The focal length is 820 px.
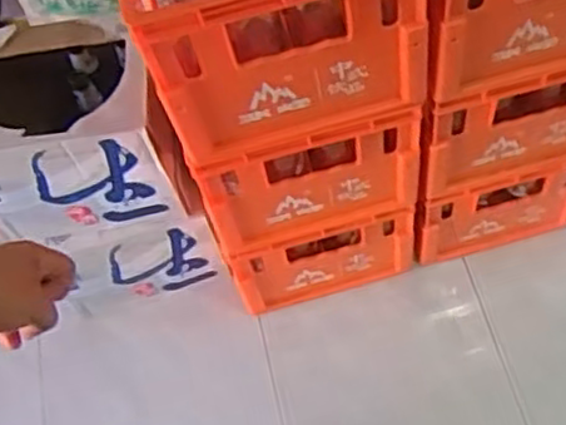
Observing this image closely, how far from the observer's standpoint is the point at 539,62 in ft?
3.402

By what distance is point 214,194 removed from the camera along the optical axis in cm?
114.4

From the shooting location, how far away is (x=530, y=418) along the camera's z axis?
1.432 meters

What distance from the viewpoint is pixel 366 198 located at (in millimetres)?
1258

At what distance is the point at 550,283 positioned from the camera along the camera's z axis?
59.02 inches

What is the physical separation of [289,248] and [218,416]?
0.379 metres

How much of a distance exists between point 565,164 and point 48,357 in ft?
3.184

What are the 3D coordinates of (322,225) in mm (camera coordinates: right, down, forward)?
(66, 17, 1294)

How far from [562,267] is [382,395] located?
40.5 cm

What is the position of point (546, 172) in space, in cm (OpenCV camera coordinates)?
(43.6, -6.6, 131.1)

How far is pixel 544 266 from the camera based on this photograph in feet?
4.947

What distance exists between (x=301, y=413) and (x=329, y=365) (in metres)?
0.096

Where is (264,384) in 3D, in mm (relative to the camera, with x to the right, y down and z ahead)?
(-26, 306, 1545)

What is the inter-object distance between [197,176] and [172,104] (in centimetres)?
15.8

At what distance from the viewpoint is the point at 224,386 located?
1551 mm

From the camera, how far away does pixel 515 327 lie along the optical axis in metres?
1.492

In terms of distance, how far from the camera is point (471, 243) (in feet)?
5.025
